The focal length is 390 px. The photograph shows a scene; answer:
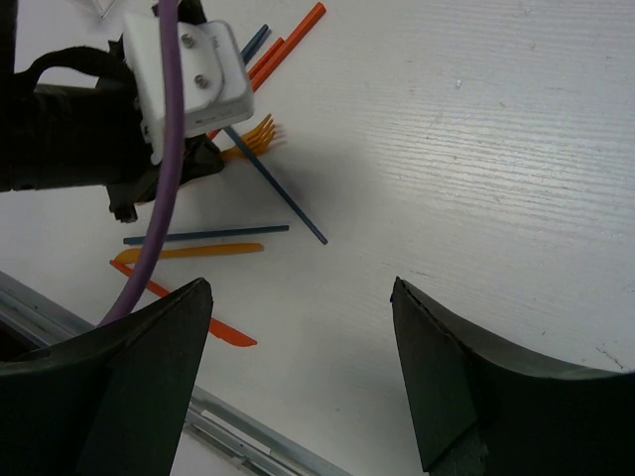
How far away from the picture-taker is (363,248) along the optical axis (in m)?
0.284

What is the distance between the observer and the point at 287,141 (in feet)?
1.031

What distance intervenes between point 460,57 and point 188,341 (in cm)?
24.9

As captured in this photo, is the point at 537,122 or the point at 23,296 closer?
the point at 537,122

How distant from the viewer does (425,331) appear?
0.104 meters

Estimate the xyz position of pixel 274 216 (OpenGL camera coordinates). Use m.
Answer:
(-0.035, 0.022, -0.317)

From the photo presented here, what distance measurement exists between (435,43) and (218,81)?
0.558ft

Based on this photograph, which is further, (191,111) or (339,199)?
(339,199)

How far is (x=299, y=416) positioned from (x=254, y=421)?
0.146 ft

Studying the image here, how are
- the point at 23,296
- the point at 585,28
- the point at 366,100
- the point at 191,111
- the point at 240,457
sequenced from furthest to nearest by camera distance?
the point at 23,296 → the point at 240,457 → the point at 366,100 → the point at 585,28 → the point at 191,111

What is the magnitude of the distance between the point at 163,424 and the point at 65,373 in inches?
1.87

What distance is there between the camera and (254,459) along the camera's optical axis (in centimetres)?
32.3

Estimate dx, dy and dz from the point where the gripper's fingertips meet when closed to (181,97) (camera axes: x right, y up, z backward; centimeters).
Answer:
(-4.8, 7.4, -0.3)

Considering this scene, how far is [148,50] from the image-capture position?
0.552 ft

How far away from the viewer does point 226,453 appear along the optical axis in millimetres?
329

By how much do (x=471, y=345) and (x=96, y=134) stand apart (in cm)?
21.4

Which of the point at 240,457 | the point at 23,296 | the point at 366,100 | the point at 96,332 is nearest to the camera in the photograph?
the point at 96,332

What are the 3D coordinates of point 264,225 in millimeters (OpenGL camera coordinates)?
(-44, 15, -321)

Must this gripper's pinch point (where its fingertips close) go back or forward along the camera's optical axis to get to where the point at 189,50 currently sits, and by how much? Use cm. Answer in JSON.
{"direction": "forward", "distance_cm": 2.0}

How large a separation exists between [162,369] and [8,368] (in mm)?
44

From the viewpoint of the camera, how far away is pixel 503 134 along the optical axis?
245 mm

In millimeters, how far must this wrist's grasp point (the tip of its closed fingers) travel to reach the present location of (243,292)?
189

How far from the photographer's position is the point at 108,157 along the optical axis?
0.218 meters

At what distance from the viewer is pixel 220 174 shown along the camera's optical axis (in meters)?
0.342

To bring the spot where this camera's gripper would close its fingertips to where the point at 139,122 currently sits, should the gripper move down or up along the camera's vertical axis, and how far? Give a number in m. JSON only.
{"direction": "up", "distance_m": 0.085}

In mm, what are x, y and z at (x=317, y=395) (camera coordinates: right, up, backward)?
(-1, -116, -296)

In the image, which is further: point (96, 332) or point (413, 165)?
point (413, 165)
